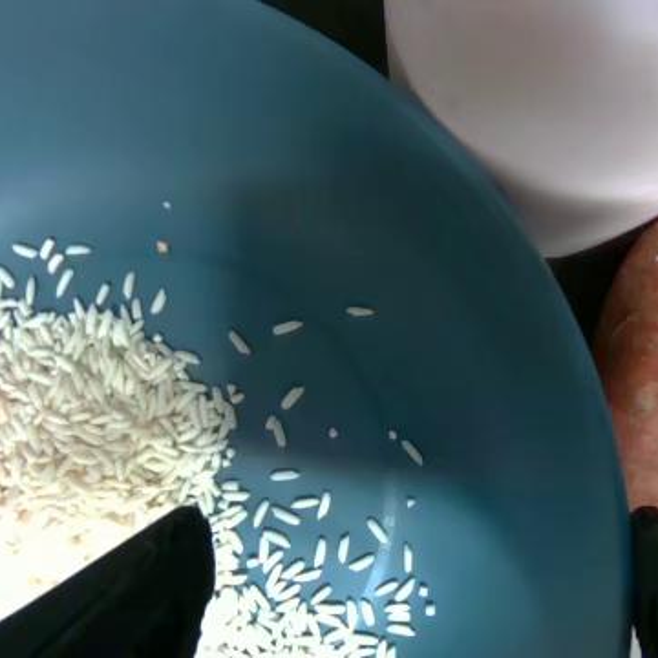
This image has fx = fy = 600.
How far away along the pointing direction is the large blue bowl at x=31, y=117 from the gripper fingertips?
Roughly 5.2 cm.
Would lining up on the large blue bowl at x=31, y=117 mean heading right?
Nope.
